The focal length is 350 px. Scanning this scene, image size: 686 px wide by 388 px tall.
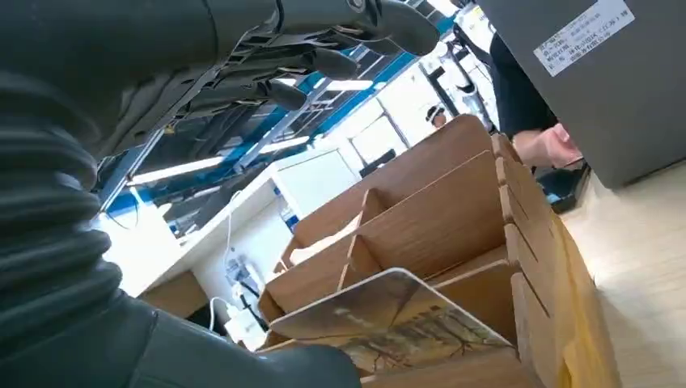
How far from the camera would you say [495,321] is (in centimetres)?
13.9

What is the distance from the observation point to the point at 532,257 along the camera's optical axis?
5.57 inches

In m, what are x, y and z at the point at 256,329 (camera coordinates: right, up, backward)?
(-0.137, -0.212, -0.558)

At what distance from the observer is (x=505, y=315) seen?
0.14 m

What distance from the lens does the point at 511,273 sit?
0.418 ft

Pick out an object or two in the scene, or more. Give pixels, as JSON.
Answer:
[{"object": "organiser", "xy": [453, 218]}]

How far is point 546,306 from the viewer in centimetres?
12.8

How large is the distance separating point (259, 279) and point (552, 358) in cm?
79.9

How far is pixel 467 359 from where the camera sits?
0.362 feet

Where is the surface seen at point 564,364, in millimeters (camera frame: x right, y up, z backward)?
(75, -57, -117)

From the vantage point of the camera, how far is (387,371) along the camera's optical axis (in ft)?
0.43

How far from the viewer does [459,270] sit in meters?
0.21
